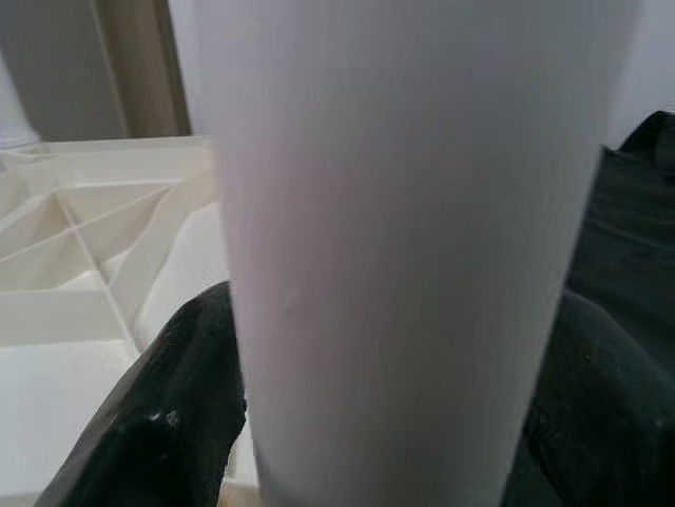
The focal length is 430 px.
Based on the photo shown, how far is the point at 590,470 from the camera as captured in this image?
2.48 inches

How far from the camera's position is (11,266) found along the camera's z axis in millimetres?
264

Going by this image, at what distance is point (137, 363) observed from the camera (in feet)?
0.22

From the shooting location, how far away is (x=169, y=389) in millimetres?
61

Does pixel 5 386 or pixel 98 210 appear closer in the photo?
pixel 5 386

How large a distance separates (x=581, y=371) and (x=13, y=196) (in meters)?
0.46

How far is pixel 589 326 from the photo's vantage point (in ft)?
0.22

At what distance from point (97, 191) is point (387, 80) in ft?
1.28

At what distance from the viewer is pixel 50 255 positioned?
0.28 metres

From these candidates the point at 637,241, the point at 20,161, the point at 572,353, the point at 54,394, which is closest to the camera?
the point at 572,353

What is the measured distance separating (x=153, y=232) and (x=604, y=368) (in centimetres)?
31.4

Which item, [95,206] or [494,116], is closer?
[494,116]

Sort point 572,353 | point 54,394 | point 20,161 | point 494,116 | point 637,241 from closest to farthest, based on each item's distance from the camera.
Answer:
1. point 494,116
2. point 572,353
3. point 54,394
4. point 637,241
5. point 20,161

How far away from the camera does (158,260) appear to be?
0.29 meters

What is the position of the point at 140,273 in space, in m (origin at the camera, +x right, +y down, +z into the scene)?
(-0.126, 0.017, 0.270)

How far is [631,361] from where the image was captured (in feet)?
0.20

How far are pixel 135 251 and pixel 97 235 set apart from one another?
41 mm

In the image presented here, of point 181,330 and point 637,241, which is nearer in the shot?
point 181,330

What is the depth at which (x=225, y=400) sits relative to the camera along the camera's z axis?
6.7 cm

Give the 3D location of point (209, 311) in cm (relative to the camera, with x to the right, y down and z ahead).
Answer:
(-2.3, 1.1, 7.4)

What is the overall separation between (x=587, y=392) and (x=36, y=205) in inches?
16.28

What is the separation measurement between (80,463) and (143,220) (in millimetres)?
307

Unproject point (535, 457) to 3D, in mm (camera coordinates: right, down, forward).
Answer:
(33, 36, 72)
